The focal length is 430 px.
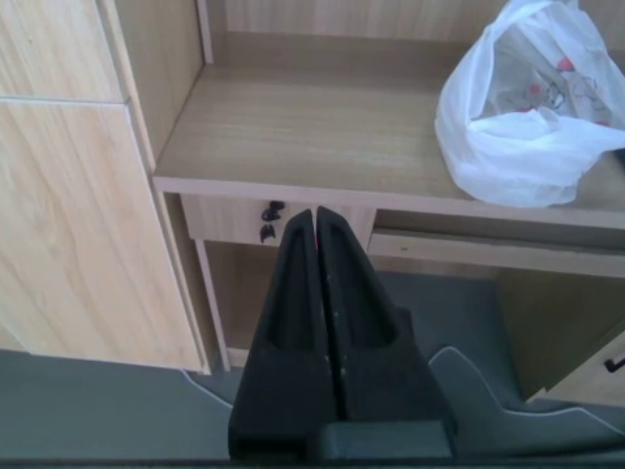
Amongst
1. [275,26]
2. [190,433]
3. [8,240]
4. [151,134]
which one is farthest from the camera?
[190,433]

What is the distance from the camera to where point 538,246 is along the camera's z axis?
0.68 meters

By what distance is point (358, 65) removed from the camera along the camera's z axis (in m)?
0.80

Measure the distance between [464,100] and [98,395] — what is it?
3.465 ft

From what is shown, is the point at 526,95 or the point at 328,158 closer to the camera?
the point at 328,158

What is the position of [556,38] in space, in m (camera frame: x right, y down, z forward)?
(0.369, -0.299, 0.699)

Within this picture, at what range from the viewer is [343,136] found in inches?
26.06

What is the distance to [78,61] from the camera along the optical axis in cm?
45.0

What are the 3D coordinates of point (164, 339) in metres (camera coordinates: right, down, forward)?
(-0.324, 0.230, 0.909)

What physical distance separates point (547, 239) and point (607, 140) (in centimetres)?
18.0

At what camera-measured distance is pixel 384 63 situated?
811 mm

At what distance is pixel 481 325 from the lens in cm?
124.6

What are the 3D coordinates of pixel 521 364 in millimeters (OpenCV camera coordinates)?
(523, 328, 1135)

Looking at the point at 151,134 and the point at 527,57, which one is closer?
the point at 151,134

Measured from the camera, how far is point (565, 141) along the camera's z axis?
1.810ft

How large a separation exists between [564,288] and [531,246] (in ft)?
1.33

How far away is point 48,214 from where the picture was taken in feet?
2.05

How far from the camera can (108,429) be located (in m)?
1.00

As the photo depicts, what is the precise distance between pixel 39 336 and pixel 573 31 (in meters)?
1.17

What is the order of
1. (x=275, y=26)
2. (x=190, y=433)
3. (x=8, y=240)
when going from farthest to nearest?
(x=190, y=433) > (x=275, y=26) > (x=8, y=240)

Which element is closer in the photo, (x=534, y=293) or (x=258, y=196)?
(x=258, y=196)

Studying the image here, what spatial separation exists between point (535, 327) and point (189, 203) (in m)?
0.90

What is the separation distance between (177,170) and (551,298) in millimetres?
891
